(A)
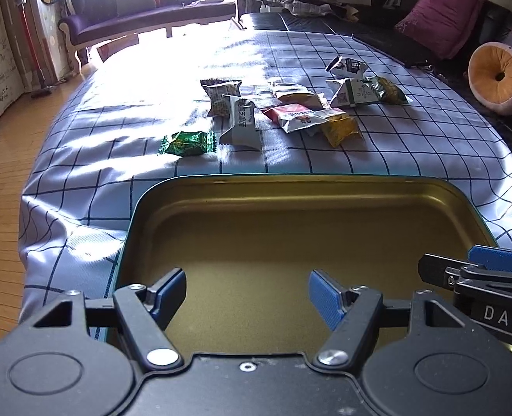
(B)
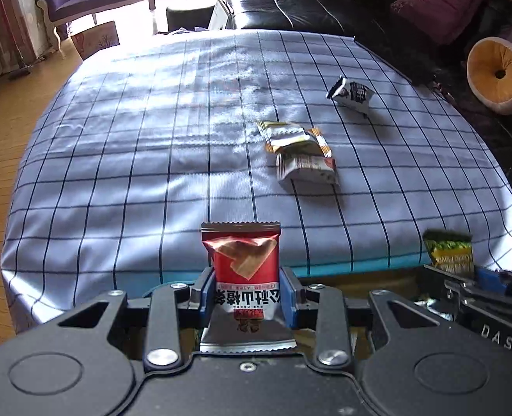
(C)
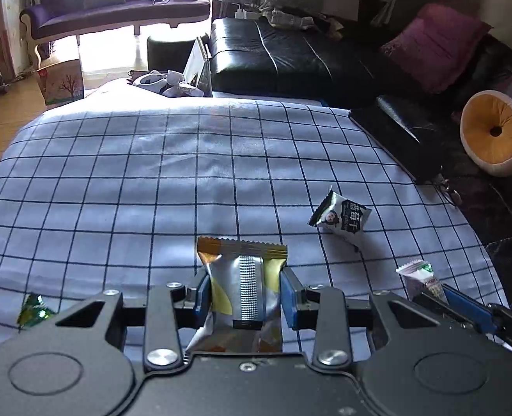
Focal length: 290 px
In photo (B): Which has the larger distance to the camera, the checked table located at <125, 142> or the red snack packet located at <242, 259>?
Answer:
The checked table
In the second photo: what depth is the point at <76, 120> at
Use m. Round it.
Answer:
0.3 meters
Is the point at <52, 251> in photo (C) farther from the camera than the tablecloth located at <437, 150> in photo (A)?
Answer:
No
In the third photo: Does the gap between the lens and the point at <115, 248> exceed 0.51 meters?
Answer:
No
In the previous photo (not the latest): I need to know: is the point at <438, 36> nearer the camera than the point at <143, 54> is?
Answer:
No
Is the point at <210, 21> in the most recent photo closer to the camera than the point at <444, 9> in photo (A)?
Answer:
No
